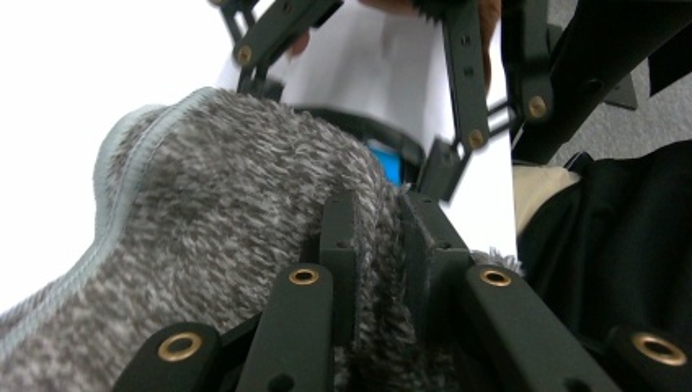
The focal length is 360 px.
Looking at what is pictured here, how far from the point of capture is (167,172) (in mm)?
95

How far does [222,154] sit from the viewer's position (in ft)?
0.32

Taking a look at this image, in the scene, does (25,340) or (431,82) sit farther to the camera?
(431,82)

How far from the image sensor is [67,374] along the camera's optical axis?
0.09m

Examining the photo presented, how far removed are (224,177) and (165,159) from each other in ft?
0.05

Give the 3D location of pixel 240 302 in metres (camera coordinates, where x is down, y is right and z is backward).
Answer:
(0.028, -0.028, -0.093)

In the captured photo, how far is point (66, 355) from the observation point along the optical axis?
3.40 inches

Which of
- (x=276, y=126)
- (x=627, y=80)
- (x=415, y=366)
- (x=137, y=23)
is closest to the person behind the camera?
(x=415, y=366)

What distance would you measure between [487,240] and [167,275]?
0.434 ft

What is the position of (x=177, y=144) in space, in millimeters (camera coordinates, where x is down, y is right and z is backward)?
(-14, -46, -95)

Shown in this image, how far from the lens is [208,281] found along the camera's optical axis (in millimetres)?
93

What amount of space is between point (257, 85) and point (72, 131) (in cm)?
9.5

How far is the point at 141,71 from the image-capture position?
7.11 inches

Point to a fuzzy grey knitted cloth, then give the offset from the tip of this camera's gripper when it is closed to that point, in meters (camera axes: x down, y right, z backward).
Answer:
(229, 214), offset (-0.002, -0.042, 0.017)

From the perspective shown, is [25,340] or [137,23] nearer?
[25,340]

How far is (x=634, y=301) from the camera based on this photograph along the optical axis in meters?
0.21

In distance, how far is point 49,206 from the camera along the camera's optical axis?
0.15 meters

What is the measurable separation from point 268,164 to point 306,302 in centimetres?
4.9
